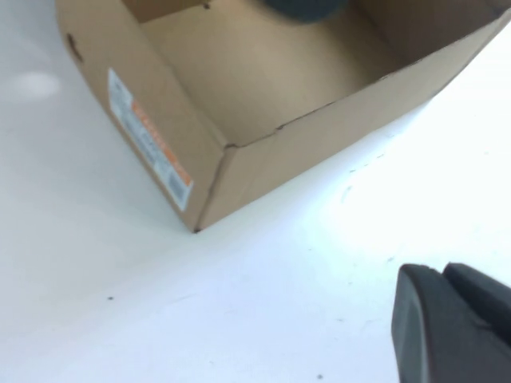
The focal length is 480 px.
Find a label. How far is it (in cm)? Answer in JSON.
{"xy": [148, 143], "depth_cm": 35.1}
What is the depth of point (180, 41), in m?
0.465
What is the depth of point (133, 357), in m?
0.334
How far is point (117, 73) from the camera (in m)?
0.334
